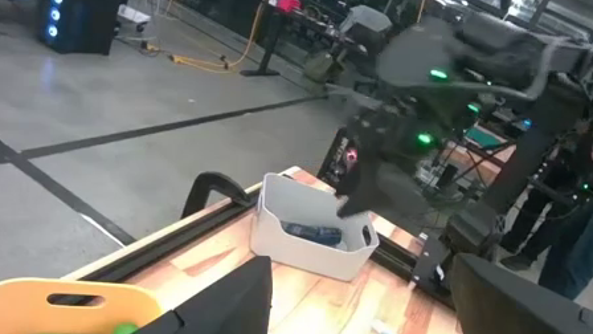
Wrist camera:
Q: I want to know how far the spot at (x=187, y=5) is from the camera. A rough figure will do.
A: 216 in
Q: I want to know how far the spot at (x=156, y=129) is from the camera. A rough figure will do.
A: 117 in
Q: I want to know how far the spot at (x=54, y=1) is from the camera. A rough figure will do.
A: 130 in
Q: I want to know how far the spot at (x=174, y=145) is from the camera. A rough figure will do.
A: 112 in
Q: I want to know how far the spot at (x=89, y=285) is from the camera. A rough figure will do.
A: 16 in
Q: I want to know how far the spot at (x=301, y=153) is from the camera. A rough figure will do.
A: 141 in
